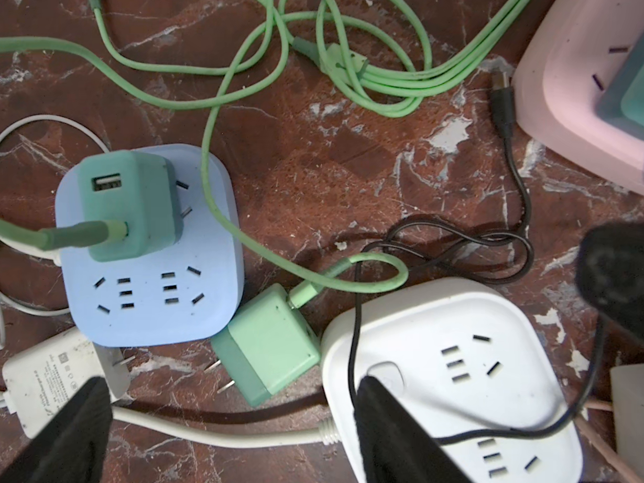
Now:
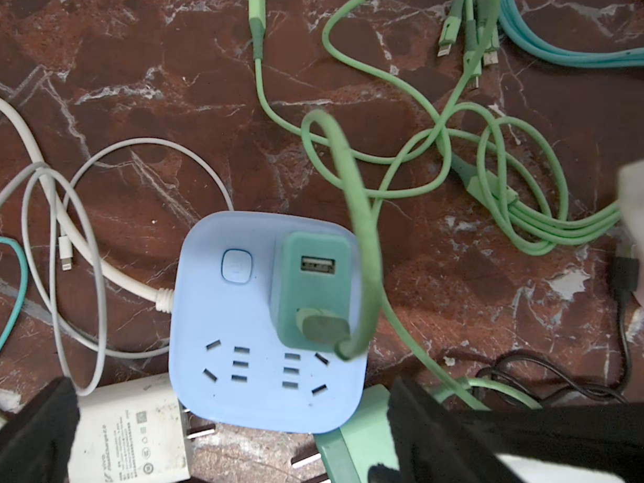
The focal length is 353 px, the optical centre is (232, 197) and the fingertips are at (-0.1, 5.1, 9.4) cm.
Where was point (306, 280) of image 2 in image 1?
[99, 198]
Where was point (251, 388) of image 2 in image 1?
[140, 311]
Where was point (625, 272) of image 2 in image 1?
[502, 104]
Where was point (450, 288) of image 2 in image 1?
[328, 174]
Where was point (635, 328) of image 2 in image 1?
[531, 161]
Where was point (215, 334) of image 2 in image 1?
[99, 273]
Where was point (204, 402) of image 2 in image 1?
[104, 333]
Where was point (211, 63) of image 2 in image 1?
[64, 28]
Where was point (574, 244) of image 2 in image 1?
[443, 91]
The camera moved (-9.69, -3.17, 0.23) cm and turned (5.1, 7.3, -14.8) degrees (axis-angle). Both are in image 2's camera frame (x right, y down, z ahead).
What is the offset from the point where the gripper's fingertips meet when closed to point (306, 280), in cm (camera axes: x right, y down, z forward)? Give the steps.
Match in image 1: (99, 198)
Lens distortion: small
With the camera's turn undone = (99, 198) rotated by (-5.1, -7.3, 14.8) degrees = (46, 188)
Disparity in x = 46 - 306 = -260 px
Pixels from centre = 46 - 232 = -186 px
Depth = (focal length * move right - pixels from centre * move ahead) / disparity = (353 * (-9.69) - (-186) * 0.23) / (-260) = (-3420.57 - (-42.78)) / (-260) = -3377.79 / (-260) = 13.0 cm
Right of the camera ~ 2.7 cm
Down from the camera ~ 2.9 cm
From the fingertips = (right, down, depth) - fingertips = (2.7, 2.9, 13.0) - (-0.1, 5.1, 9.4) = (2.8, -2.2, 3.6) cm
Between the fingers? no
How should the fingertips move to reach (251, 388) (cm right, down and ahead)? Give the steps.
Match in image 1: (140, 311)
Lens distortion: small
With the camera's turn undone = (140, 311) rotated by (-5.1, -7.3, 14.8) degrees = (54, 317)
Disparity in x = 54 - 251 = -197 px
Pixels from centre = 54 - 232 = -178 px
Depth = (focal length * move right - pixels from centre * move ahead) / disparity = (353 * (-9.69) - (-178) * 0.23) / (-197) = (-3420.57 - (-40.94)) / (-197) = -3379.63 / (-197) = 17.2 cm
Right of the camera ~ 0.9 cm
Down from the camera ~ 8.7 cm
From the fingertips = (right, down, depth) - fingertips = (0.9, 8.7, 17.2) - (-0.1, 5.1, 9.4) = (1.0, 3.6, 7.8) cm
Between the fingers? no
